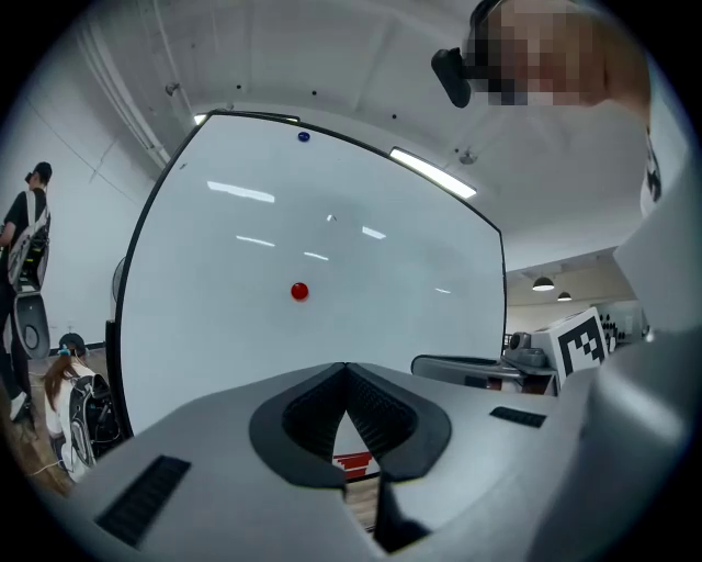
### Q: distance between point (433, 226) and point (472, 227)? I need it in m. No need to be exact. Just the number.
0.23

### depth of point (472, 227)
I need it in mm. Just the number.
512

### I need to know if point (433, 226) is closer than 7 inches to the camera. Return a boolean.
false

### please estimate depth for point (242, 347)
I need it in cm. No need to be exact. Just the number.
24

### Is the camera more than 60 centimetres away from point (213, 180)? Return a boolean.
false

